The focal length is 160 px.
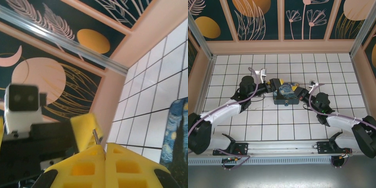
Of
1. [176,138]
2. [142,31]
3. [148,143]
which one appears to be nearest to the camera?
[176,138]

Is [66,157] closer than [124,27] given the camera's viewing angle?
Yes

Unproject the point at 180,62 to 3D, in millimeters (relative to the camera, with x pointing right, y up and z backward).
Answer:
(232, 86, -401)

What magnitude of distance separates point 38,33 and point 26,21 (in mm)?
78

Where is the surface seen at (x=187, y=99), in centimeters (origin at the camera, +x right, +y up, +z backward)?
(13.9, -0.8, -22.2)

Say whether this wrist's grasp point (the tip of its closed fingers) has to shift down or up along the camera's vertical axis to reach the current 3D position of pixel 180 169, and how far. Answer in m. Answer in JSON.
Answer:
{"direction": "down", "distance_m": 0.059}

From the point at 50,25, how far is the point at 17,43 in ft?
0.63

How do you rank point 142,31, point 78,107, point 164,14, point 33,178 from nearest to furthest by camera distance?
point 33,178
point 164,14
point 142,31
point 78,107

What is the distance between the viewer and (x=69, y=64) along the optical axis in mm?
834

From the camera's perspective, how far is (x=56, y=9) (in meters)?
0.68

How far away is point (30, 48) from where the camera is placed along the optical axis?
2.625 ft

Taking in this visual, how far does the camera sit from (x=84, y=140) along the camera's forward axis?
20.1 cm

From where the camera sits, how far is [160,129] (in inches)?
14.65

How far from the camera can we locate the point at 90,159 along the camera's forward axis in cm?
7.1

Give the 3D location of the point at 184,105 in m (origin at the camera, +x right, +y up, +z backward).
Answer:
(0.135, -0.017, -0.224)

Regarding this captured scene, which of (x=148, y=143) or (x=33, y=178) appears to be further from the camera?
(x=148, y=143)

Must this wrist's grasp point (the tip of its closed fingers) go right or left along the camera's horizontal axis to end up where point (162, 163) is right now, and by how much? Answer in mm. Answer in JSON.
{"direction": "right", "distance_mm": 93}

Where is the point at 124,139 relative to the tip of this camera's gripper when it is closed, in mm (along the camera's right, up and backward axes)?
(100, -126, -442)

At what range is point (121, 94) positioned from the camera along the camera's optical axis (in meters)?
0.76

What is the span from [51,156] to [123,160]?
17.3 cm

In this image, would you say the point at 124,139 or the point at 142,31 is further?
the point at 142,31

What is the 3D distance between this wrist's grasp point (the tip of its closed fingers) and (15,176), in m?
0.14

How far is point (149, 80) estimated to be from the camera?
532 mm

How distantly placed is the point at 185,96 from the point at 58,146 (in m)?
0.29

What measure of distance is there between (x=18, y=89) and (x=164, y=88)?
36.7 centimetres

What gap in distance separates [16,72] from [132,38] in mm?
561

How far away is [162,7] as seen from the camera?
49.5 cm
